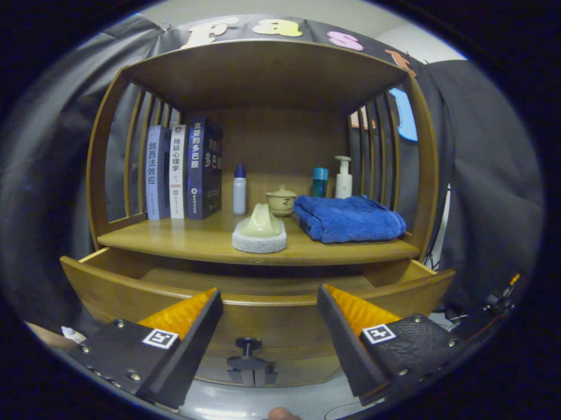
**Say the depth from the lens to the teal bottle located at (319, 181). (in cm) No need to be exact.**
47 cm

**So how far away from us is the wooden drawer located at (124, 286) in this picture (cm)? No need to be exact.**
13 cm

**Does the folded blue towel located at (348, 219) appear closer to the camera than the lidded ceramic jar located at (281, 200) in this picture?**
Yes

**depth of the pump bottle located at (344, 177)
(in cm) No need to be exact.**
48 cm

